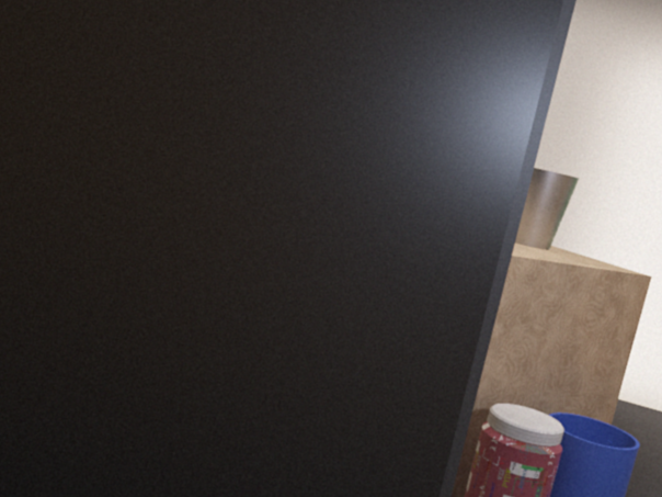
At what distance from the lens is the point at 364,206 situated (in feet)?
1.515

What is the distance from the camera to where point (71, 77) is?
0.394 metres

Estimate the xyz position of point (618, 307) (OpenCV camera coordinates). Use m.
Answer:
(0.314, 0.065, 0.901)

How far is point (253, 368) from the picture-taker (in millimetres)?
458

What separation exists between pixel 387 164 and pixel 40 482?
0.248 m

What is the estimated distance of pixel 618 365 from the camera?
3.034 feet

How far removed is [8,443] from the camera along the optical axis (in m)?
0.418

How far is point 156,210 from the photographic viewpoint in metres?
0.421

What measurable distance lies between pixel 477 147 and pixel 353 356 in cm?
14.0

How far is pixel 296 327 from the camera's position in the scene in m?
0.462

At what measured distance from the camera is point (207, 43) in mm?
413

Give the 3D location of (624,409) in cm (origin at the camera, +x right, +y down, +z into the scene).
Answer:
(47.5, 26.1, 133.5)

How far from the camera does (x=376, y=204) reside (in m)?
0.464

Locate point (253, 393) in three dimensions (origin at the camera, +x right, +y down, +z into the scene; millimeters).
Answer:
(-43, 80, 461)
